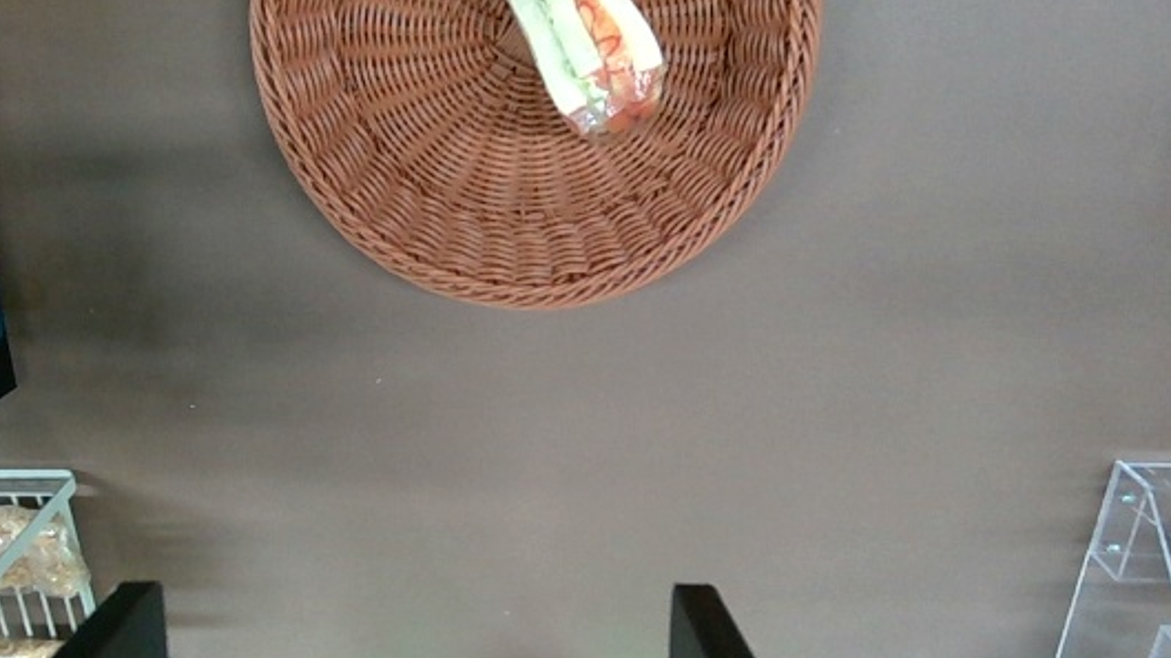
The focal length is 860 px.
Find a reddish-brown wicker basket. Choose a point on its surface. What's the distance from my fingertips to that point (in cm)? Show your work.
Where the fingertips would meet: pixel (424, 597), depth ≈ 16.3 cm
Reddish-brown wicker basket: pixel (417, 122), depth ≈ 50.6 cm
Ahead = object depth − fingertip depth = 50.6 − 16.3 = 34.3 cm
Right of the fingertips ≈ -3.0 cm
Down from the fingertips ≈ -16.9 cm
Distance = √(ahead² + right² + down²) = √(34.3² + (-3.0)² + (-16.9)²) = 38.4 cm
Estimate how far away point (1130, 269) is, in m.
0.522
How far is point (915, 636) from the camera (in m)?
0.637
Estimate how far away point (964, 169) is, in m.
0.506
